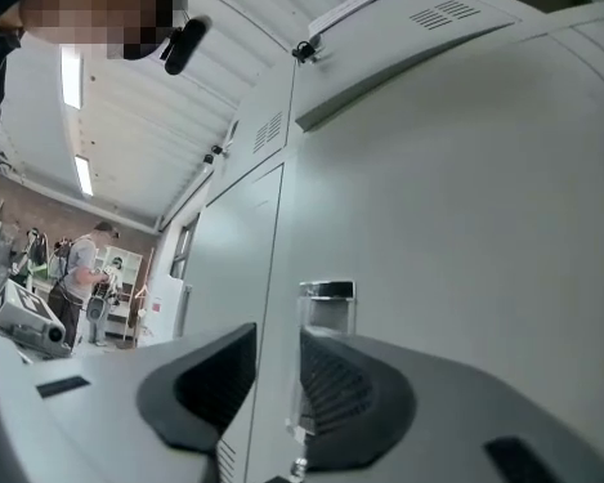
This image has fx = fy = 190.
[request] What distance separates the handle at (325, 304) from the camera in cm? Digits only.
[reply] 14.7
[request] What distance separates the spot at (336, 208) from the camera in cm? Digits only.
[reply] 16.2
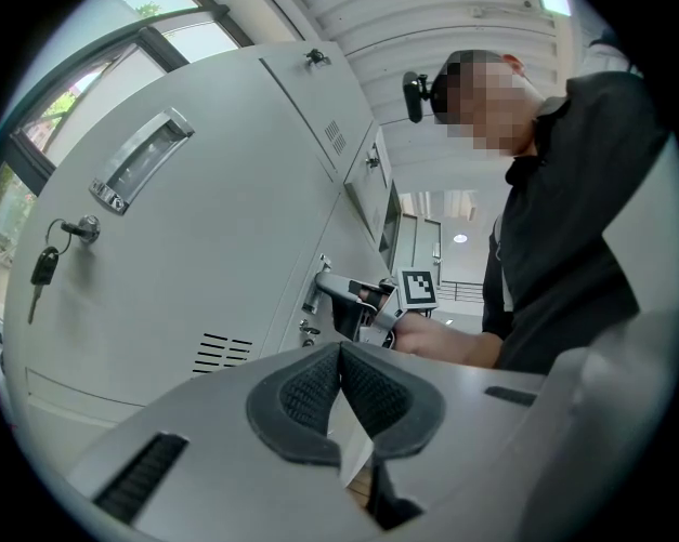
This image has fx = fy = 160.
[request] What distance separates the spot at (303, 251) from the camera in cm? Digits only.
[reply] 27.3
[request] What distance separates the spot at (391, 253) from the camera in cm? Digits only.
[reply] 89.7
